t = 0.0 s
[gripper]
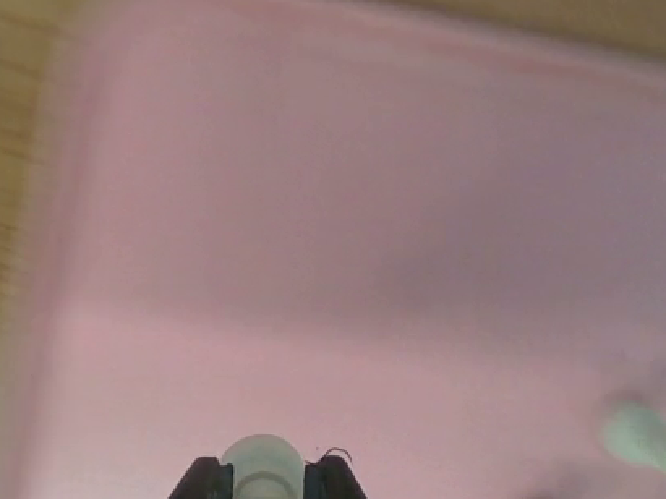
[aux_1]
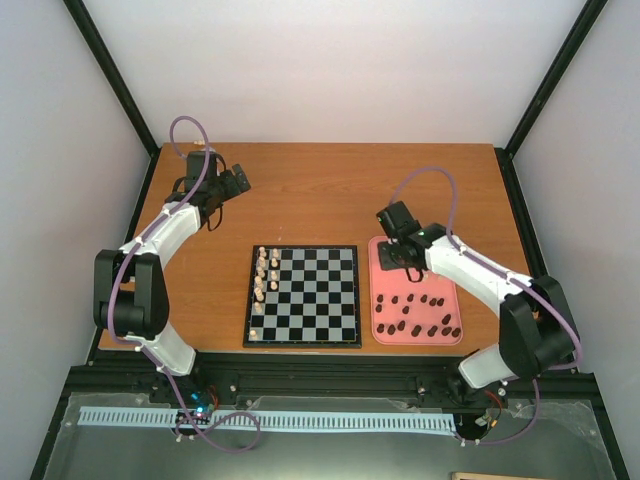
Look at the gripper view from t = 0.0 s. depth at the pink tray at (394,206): 17.7 centimeters.
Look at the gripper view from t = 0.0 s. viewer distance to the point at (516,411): 18.0 centimeters.
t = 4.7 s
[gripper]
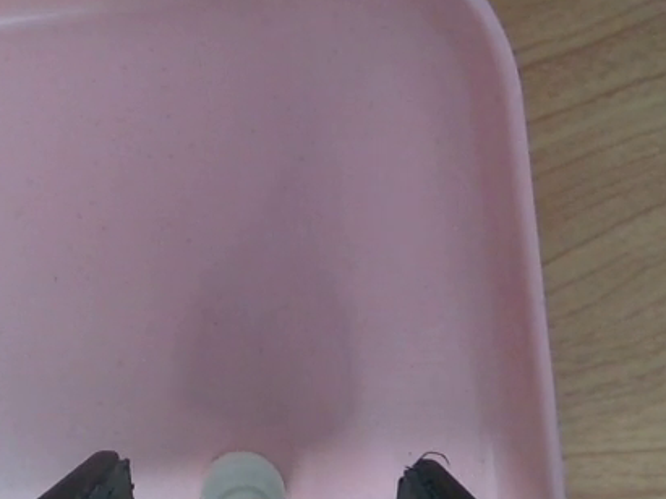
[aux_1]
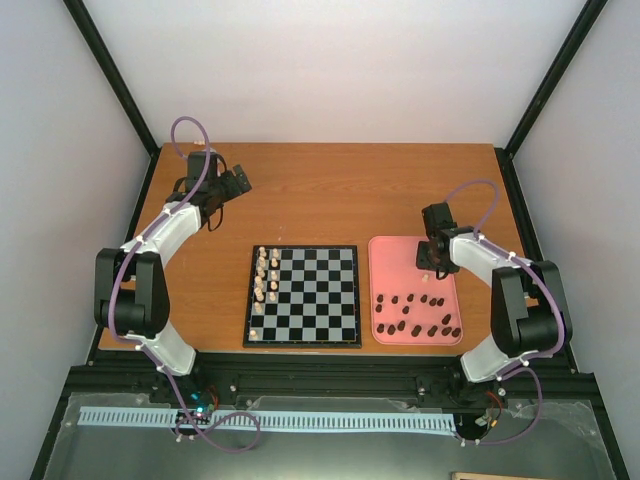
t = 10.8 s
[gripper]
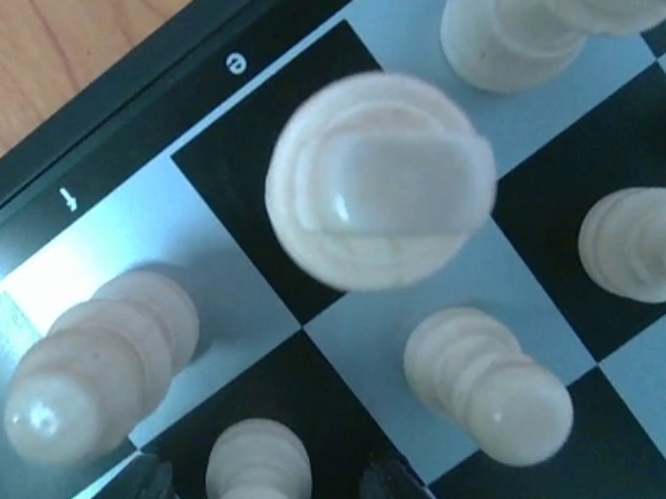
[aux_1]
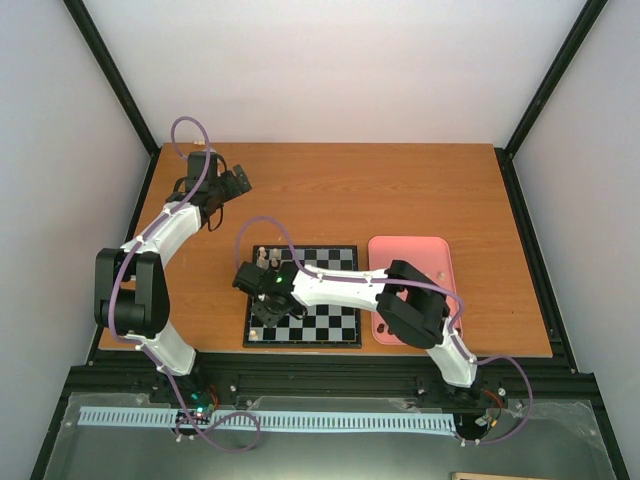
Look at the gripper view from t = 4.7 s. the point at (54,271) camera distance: 10.7 centimeters.
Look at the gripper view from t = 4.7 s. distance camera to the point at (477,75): 11.1 centimeters.
